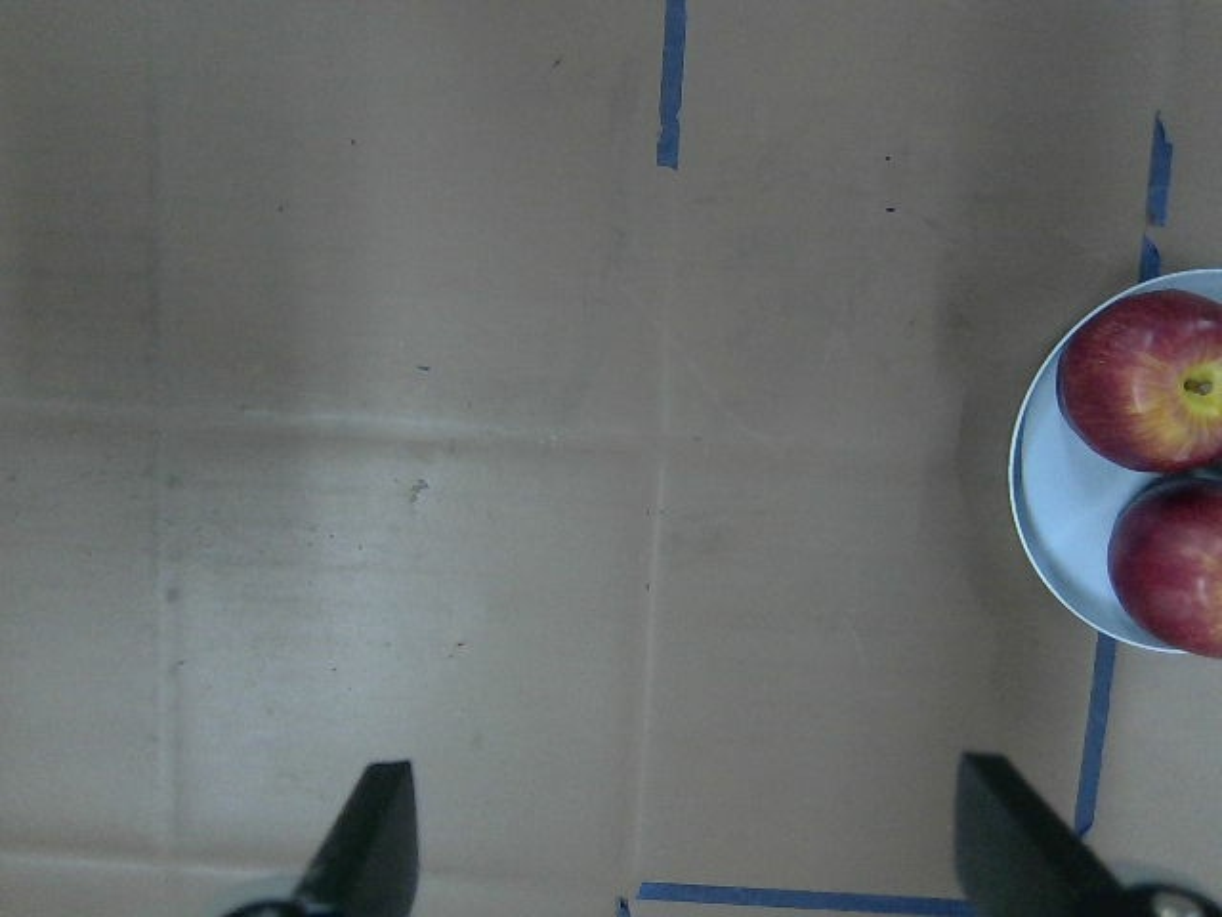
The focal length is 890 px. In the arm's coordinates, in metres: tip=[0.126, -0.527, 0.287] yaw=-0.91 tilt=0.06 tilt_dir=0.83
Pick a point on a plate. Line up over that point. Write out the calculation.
Plate: pixel (1072, 495)
Going straight down, the gripper lands at: (650, 548)
Error right in the image ≈ 0.205 m
Error up in the image ≈ 0.023 m
Image right, in the arm's axes = (cos(yaw), sin(yaw)) = (cos(-0.91), sin(-0.91)) = (0.614, -0.790)
Image up, in the arm's axes = (-sin(yaw), cos(yaw)) = (0.790, 0.614)
Move = error right × image right + error up × image up = 0.205 × (0.614, -0.790) + 0.023 × (0.790, 0.614) = (0.144, -0.148) m
Goal = tip + move = (0.126, -0.527) + (0.144, -0.148) = (0.270, -0.675) m
Distance to move = √(0.144² + (-0.148)²) = 0.206 m
Lined up already (within 0.02 m)? 0.206 ≥ 0.02, so no
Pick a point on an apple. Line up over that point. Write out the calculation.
Apple: pixel (1138, 371)
Going straight down, the gripper lands at: (650, 548)
Error right in the image ≈ 0.201 m
Error up in the image ≈ 0.079 m
Image right, in the arm's axes = (cos(yaw), sin(yaw)) = (cos(-0.91), sin(-0.91)) = (0.614, -0.790)
Image up, in the arm's axes = (-sin(yaw), cos(yaw)) = (0.790, 0.614)
Move = error right × image right + error up × image up = 0.201 × (0.614, -0.790) + 0.079 × (0.790, 0.614) = (0.186, -0.110) m
Goal = tip + move = (0.126, -0.527) + (0.186, -0.110) = (0.312, -0.637) m
Distance to move = √(0.186² + (-0.110)²) = 0.216 m
Lined up already (within 0.02 m)? 0.216 ≥ 0.02, so no
